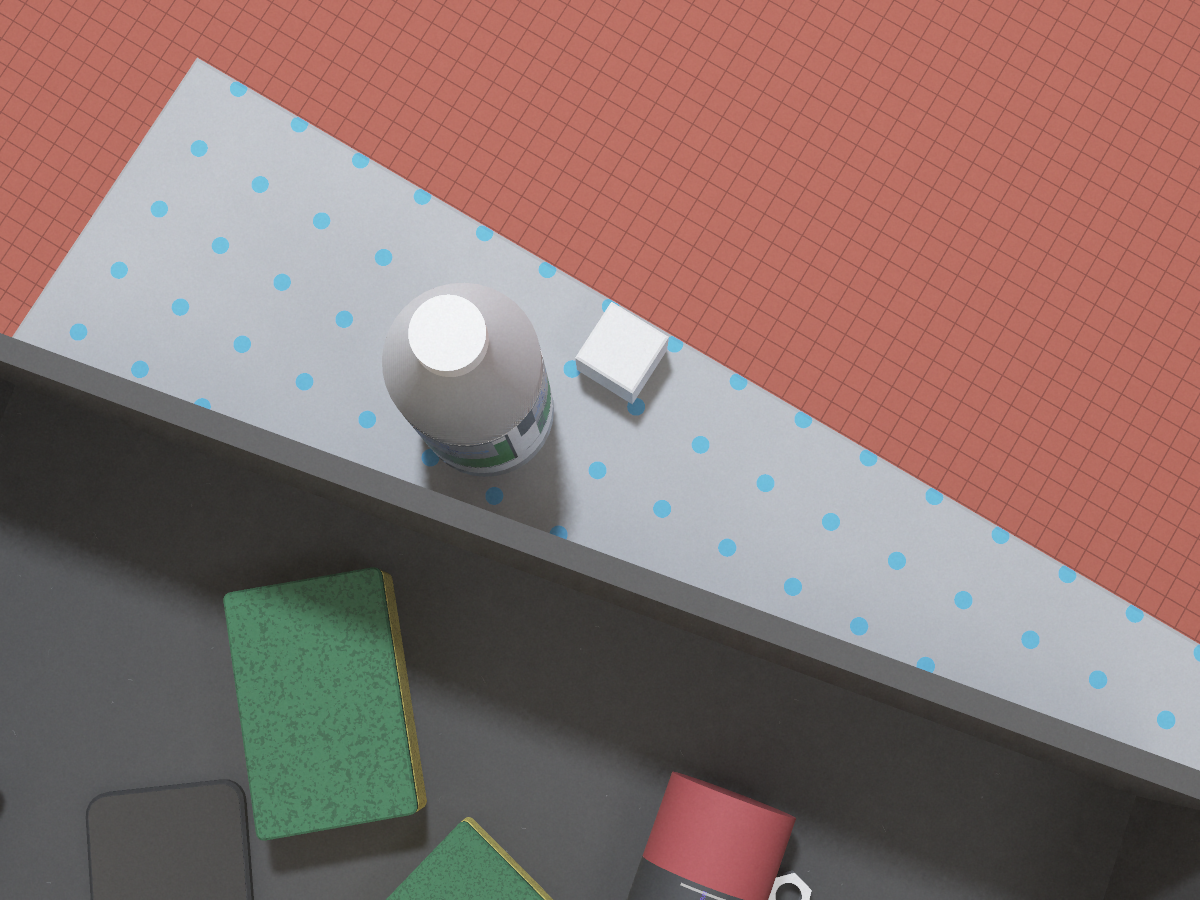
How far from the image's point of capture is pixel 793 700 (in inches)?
30.70

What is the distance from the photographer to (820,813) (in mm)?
772

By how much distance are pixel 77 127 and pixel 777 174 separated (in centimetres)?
77.3

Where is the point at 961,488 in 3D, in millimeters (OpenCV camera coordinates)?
(384, 41, 1726)

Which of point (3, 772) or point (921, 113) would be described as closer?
point (3, 772)

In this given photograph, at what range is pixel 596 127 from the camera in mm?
1788

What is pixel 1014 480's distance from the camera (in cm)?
172.6

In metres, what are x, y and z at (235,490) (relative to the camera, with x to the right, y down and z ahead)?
(-0.179, 0.020, 0.798)

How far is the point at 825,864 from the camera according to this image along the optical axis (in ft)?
2.52

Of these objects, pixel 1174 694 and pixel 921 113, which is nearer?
pixel 1174 694

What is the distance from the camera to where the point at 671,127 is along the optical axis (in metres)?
1.79

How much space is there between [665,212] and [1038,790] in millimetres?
1094

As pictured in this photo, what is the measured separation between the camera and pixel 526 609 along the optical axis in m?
0.79

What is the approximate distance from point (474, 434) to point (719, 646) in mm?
185

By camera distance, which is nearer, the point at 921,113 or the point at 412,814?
the point at 412,814

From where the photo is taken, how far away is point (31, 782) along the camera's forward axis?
780 millimetres

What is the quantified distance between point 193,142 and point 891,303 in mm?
1065

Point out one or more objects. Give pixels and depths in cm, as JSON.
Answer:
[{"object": "sponge", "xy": [324, 703], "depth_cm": 74.4}]
